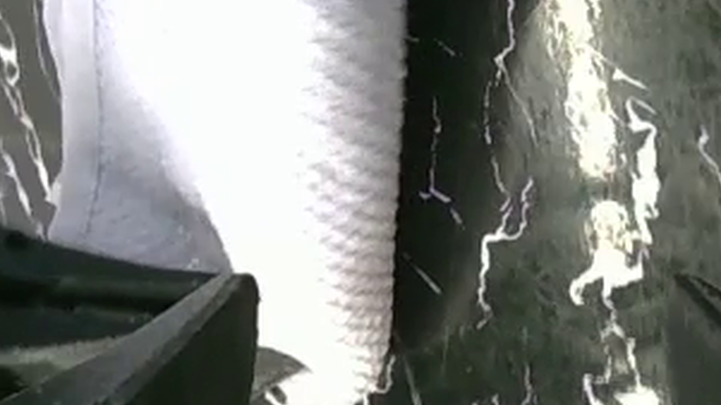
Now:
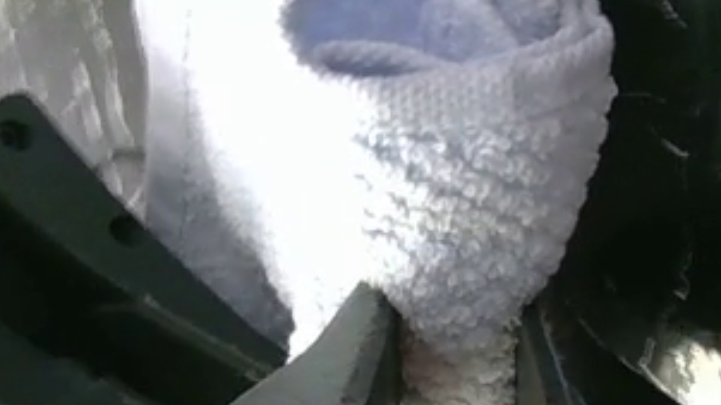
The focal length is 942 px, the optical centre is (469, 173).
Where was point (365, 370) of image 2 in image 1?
on the gripper
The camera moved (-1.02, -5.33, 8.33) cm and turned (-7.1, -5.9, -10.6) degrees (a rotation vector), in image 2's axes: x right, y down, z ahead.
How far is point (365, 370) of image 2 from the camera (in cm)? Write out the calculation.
In image 1: it moves with the camera, so can't triangulate
Depth by eye ≈ 10.2 cm
